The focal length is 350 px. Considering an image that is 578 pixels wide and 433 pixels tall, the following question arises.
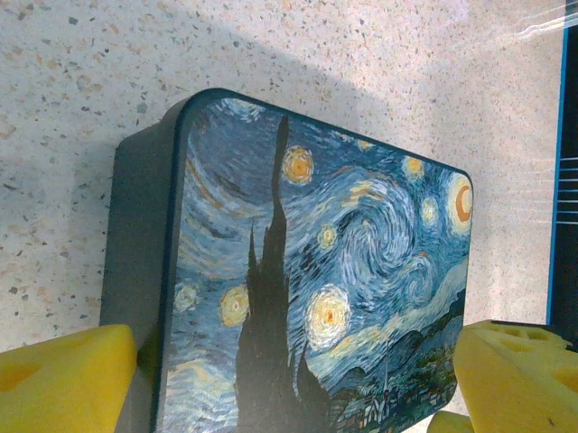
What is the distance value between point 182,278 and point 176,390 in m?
0.029

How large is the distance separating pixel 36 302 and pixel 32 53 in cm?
9.3

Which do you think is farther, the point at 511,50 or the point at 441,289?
the point at 511,50

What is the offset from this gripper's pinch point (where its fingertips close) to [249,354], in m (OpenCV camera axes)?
(-0.013, 0.007, 0.011)

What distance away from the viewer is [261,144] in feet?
0.339

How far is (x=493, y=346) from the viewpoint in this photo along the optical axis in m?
0.076

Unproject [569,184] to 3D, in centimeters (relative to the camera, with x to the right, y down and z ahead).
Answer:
(48.4, -5.5, 60.0)

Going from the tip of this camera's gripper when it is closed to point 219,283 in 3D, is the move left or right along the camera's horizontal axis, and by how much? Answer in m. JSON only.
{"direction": "left", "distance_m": 0.020}

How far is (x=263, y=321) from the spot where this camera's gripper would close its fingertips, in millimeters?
17

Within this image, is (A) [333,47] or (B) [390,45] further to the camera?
(B) [390,45]

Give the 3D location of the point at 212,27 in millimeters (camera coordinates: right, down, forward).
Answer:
(-38, -93, 173)

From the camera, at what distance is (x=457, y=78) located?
0.338 meters

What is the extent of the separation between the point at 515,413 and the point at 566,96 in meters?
0.741

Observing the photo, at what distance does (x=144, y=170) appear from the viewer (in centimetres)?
10.8

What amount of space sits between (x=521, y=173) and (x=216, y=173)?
49.6 cm

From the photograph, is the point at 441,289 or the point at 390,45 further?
the point at 390,45

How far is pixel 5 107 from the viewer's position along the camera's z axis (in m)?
0.124

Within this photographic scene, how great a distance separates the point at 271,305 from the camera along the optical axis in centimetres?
10.9

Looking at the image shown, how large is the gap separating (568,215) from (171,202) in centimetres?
72.3

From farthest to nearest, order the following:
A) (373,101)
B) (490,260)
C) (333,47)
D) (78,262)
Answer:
(490,260)
(373,101)
(333,47)
(78,262)

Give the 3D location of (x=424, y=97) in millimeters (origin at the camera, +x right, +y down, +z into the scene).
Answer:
(116, -101, 300)

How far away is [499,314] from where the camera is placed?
434 mm

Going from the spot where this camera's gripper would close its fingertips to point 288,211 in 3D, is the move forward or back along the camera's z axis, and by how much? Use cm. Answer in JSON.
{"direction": "forward", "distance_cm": 1.8}

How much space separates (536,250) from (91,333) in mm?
599

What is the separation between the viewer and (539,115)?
503 millimetres

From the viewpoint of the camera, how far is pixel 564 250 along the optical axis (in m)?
0.603

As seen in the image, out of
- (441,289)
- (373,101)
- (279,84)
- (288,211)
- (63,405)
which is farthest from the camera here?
(373,101)
